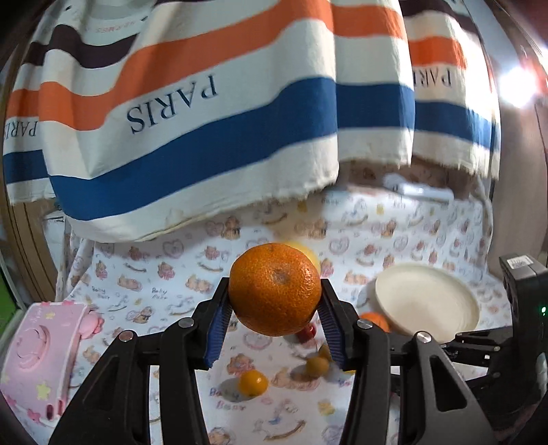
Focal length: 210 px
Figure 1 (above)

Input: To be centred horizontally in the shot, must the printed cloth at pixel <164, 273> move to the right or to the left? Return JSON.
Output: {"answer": "right"}
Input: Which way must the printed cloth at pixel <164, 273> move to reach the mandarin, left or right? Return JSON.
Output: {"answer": "right"}
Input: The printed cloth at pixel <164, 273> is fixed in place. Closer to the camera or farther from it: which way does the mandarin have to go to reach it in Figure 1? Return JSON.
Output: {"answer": "farther"}
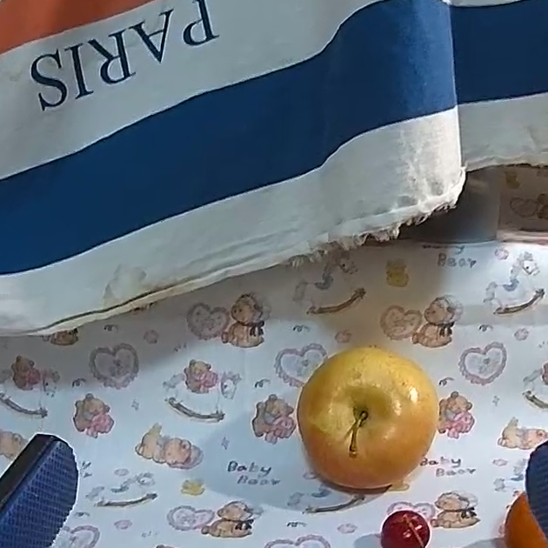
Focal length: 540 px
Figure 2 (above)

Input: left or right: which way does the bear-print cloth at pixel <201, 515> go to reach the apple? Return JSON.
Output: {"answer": "right"}
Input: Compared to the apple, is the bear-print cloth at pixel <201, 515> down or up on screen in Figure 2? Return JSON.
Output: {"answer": "down"}
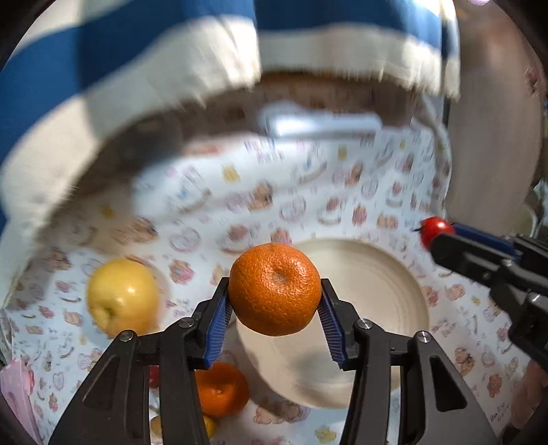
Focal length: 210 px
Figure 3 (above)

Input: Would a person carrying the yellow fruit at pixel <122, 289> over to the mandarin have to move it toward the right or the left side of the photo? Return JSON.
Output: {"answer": "right"}
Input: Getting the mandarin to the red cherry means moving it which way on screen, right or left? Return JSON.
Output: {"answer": "right"}
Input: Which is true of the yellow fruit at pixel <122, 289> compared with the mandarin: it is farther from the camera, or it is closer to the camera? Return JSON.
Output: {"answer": "farther"}
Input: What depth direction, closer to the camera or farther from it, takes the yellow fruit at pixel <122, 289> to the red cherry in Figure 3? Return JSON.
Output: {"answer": "closer"}
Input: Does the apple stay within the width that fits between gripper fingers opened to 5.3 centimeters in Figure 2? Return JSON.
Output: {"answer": false}
